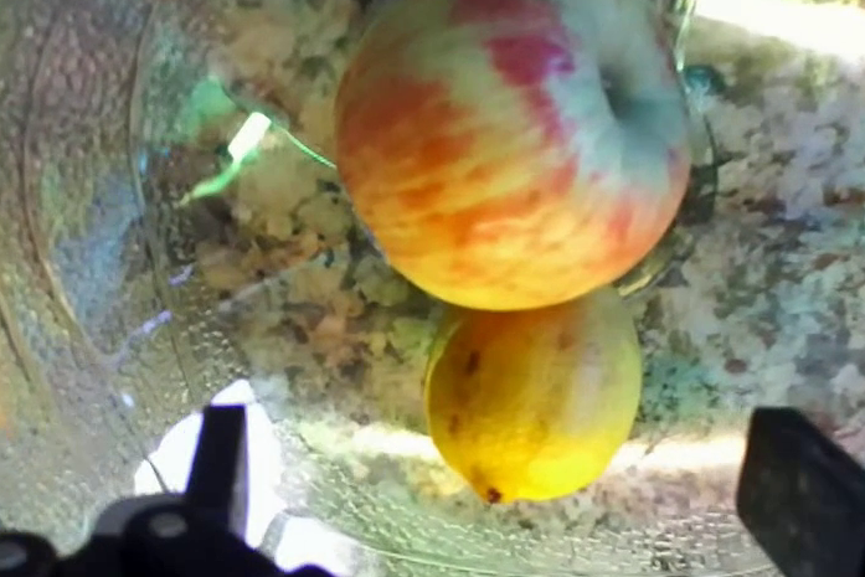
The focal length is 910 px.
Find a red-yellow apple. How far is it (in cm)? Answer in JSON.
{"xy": [518, 128], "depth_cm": 17.6}
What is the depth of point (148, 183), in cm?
25.5
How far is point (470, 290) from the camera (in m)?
0.20
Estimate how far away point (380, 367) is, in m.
0.30
